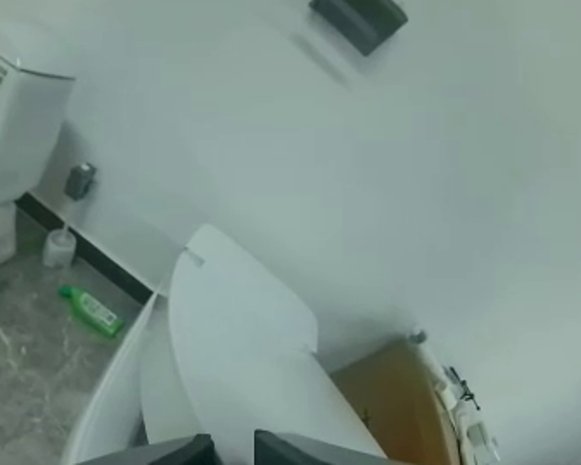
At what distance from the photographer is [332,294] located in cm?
81.5

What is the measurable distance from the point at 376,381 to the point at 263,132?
0.815m

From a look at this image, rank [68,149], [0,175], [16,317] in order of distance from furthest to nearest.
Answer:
[68,149], [16,317], [0,175]

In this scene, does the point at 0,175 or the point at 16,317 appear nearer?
the point at 0,175

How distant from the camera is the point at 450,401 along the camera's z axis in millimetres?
720

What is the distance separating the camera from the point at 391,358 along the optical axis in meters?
0.822

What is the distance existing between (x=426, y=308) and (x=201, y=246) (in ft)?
2.408

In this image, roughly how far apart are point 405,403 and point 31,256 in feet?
4.249

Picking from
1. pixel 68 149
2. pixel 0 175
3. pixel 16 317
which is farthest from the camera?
pixel 68 149

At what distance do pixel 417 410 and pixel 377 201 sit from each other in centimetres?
57.4

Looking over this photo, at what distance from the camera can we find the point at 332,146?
66.5 centimetres

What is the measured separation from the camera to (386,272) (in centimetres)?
78.3

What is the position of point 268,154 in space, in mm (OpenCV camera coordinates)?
(-50, -196, 673)

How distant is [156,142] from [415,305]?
90.9cm

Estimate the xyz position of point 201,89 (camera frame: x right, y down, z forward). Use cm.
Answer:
(-19.8, -36.2, 61.2)

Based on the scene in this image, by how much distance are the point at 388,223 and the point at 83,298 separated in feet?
3.089

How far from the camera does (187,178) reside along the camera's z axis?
69.2cm

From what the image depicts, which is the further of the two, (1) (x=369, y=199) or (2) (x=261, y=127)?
(1) (x=369, y=199)

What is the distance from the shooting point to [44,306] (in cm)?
55.0

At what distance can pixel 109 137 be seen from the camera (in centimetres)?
64.2

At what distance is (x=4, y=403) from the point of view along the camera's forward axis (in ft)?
0.955

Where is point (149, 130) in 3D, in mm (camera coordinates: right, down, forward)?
(-355, -292, 642)
